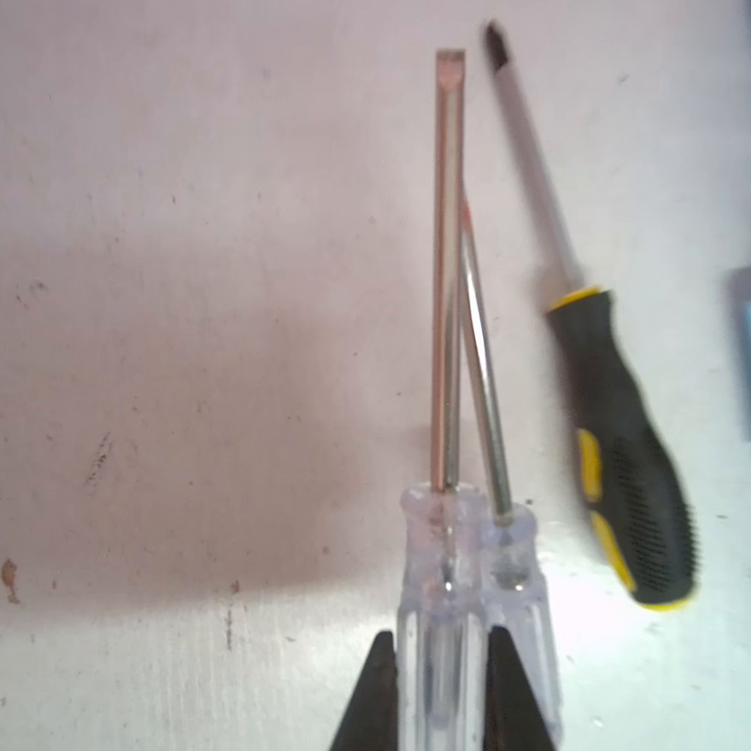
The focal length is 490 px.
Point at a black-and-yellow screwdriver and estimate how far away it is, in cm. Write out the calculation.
Position in the image: (633, 491)
Endpoints: (492, 22), (667, 608)
Apparent size = √((667 - 492)² + (608 - 22)²) = 612 px
Real size ≈ 15.9 cm
Distance = focal length · real size / apparent size = 490 · 15.9 / 612 = 12.7 cm
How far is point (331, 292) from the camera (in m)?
0.137
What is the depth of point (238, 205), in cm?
13.3
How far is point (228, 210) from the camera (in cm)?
13.3
